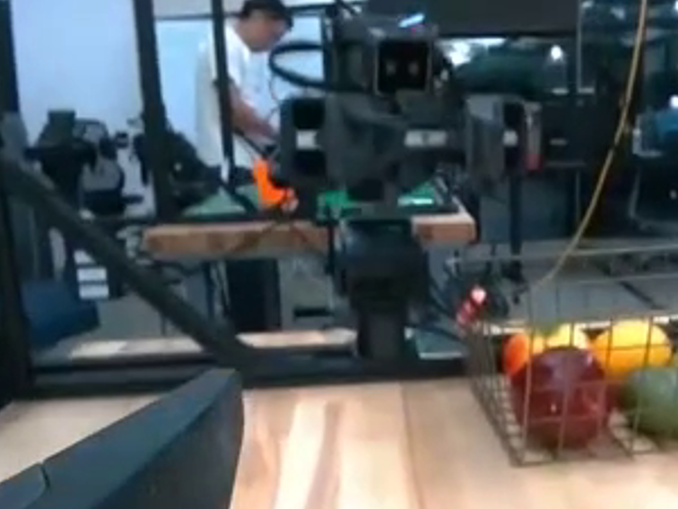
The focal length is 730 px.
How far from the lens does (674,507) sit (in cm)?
45.5

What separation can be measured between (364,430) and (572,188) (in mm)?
4096

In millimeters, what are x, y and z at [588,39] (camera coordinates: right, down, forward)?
(1505, -1294, 4334)

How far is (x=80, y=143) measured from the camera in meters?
2.298

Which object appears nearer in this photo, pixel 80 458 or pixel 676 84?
pixel 80 458

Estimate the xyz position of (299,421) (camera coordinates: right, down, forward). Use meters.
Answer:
(-0.033, 0.145, 0.645)

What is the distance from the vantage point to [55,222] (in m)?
0.719

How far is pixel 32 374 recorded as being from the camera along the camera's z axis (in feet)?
2.467

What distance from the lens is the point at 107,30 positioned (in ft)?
12.044

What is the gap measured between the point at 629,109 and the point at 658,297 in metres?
1.507

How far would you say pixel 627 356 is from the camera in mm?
580

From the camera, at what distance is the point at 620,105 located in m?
4.363

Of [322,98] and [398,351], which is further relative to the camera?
[398,351]

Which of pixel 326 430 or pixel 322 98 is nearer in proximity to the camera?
pixel 322 98

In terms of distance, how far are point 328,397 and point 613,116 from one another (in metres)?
4.169

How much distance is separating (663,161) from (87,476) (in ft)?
15.083

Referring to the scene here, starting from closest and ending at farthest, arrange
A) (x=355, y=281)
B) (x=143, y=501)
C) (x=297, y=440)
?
(x=143, y=501) < (x=297, y=440) < (x=355, y=281)

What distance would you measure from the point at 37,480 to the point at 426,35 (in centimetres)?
51.5

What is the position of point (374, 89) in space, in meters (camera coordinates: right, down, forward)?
(0.028, -0.122, 0.554)

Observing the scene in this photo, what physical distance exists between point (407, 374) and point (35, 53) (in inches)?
136.89

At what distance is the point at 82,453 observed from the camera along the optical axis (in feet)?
0.265

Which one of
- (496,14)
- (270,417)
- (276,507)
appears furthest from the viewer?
(496,14)

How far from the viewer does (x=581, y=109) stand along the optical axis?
438.7cm
